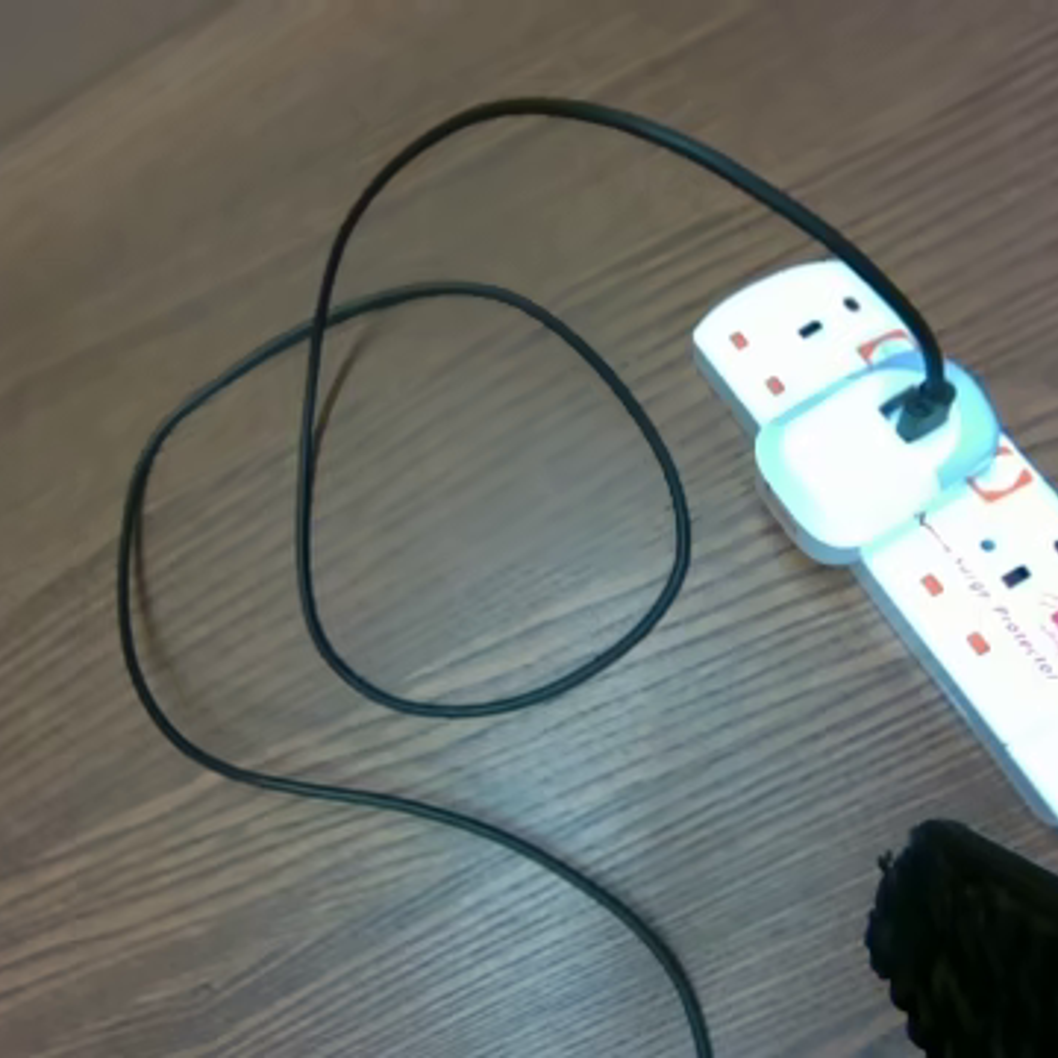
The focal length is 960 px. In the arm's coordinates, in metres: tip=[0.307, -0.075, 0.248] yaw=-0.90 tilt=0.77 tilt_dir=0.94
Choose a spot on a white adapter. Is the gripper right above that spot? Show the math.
White adapter: pixel (862, 465)
Spot straight below the gripper: (627, 841)
Gap right in the picture ≈ 0.081 m
Gap up in the picture ≈ 0.110 m
Picture right, in the arm's axes = (cos(yaw), sin(yaw)) = (cos(-0.90), sin(-0.90)) = (0.622, -0.783)
Picture up, in the arm's axes = (-sin(yaw), cos(yaw)) = (0.783, 0.622)
Move = gap right · picture right + gap up · picture up = 0.081 · (0.622, -0.783) + 0.110 · (0.783, 0.622) = (0.137, 0.005) m
Goal = tip + move = (0.307, -0.075) + (0.137, 0.005) = (0.444, -0.070) m
Distance to move = √(0.137² + 0.005²) = 0.137 m
Lined up (within 0.02 m)? 0.137 ≥ 0.02, so no
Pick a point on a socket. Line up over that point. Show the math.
Socket: pixel (994, 589)
Spot straight below the gripper: (627, 841)
Gap right in the picture ≈ 0.121 m
Gap up in the picture ≈ 0.077 m
Picture right, in the arm's axes = (cos(yaw), sin(yaw)) = (cos(-0.90), sin(-0.90)) = (0.622, -0.783)
Picture up, in the arm's axes = (-sin(yaw), cos(yaw)) = (0.783, 0.622)
Move = gap right · picture right + gap up · picture up = 0.121 · (0.622, -0.783) + 0.077 · (0.783, 0.622) = (0.136, -0.047) m
Goal = tip + move = (0.307, -0.075) + (0.136, -0.047) = (0.443, -0.122) m
Distance to move = √(0.136² + (-0.047)²) = 0.144 m
Lined up to begin with (within 0.02 m)? 0.144 ≥ 0.02, so no
